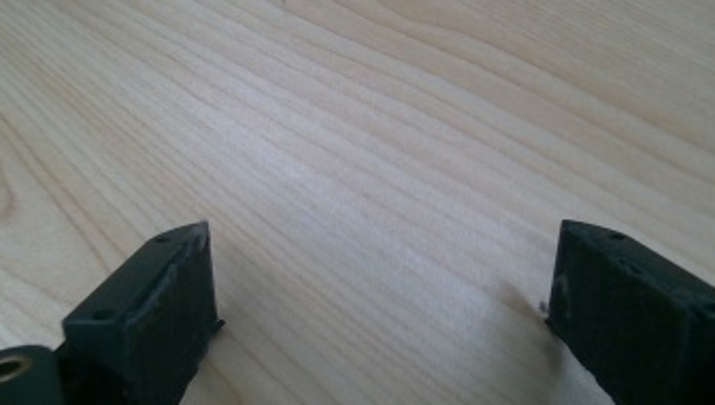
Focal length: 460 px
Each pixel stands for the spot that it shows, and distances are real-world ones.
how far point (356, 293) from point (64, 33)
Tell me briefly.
As the crow flies, point (356, 293) to point (64, 33) is 12.6 cm.
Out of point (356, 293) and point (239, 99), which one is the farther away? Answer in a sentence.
Of point (356, 293) and point (239, 99), the more remote from the camera is point (239, 99).
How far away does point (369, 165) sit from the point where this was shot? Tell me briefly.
In camera coordinates, point (369, 165) has a depth of 13.0 cm.
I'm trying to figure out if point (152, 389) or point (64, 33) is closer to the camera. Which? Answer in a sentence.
Point (152, 389) and point (64, 33) differ in depth, and the closer of them is point (152, 389).
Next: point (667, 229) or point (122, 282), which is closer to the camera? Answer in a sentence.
Comparing how far point (667, 229) and point (122, 282) are from the camera, the nearer is point (122, 282).
